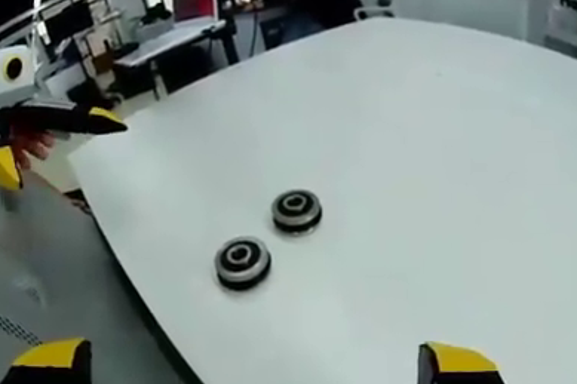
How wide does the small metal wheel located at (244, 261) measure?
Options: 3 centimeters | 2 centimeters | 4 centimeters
4 centimeters

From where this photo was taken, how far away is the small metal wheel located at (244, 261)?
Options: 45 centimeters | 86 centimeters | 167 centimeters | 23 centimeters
23 centimeters

